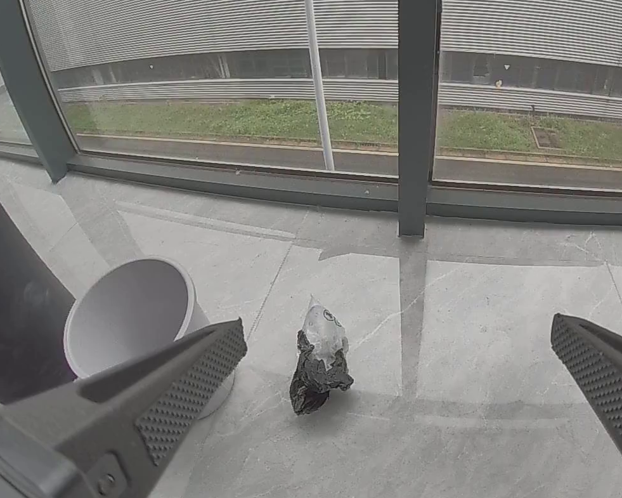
The spot at (589, 57) lies at roughly forty-five centimetres from the camera.
Comparing how far the spot at (149, 30) and the spot at (389, 47) are from the camera, the farther is the spot at (149, 30).
The depth of the spot at (247, 290) exceeds that of the spot at (570, 428) by thirty-five centimetres.
Looking through the camera, the spot at (330, 201) is about ninety-one centimetres away.
In this image, the depth of the spot at (511, 11) is roughly forty-four centimetres.
